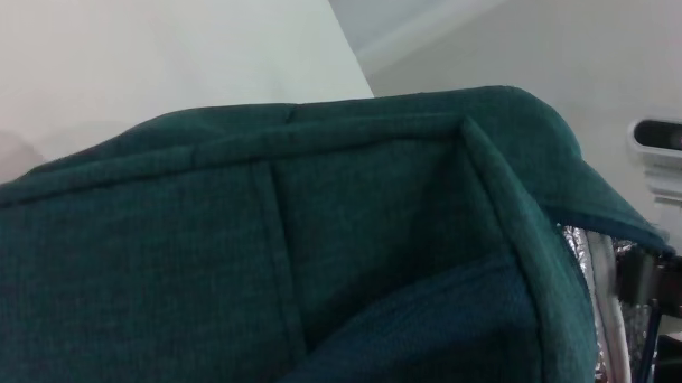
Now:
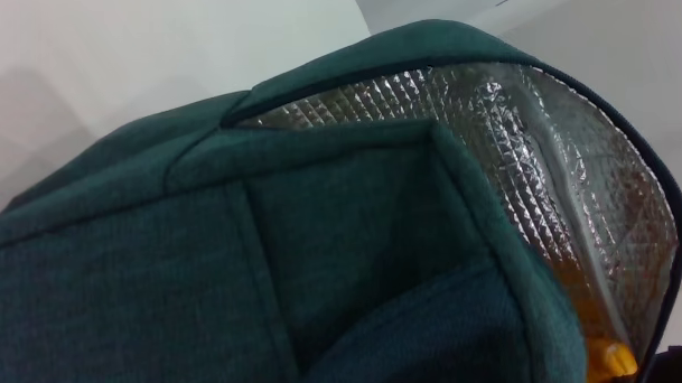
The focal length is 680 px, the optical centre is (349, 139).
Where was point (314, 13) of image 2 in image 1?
[277, 5]
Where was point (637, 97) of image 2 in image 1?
[610, 78]
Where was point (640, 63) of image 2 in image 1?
[612, 43]
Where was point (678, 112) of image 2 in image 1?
[650, 91]
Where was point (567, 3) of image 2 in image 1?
out of view
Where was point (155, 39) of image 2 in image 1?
[102, 40]
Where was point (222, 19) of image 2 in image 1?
[177, 15]
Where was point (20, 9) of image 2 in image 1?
out of view
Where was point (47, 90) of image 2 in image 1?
out of view
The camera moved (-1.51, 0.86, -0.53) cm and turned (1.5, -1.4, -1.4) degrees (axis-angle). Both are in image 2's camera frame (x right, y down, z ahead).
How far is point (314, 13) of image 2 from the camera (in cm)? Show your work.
Same point in image 1: (277, 5)
Lens distortion: small
Without the rotation = (277, 5) rotated by (-1.5, 1.4, 1.4) degrees = (297, 22)
Shift in x = 297 - 314 = -17 px
Pixels from centre = 297 - 349 = -52 px
Depth = (focal length * move right - pixels from centre * move ahead) / shift = (680 * (-1.51) - (-52) * (-0.53)) / (-17) = (-1026.8 - 27.56) / (-17) = -1054.36 / (-17) = 62.0 cm
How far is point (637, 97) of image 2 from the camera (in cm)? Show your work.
Same point in image 1: (610, 78)
Lens distortion: small
Without the rotation = (610, 78) rotated by (-1.5, 1.4, 1.4) degrees = (630, 102)
Shift in x = 630 - 637 = -7 px, too small to triangulate
Depth ≈ 129.0 cm
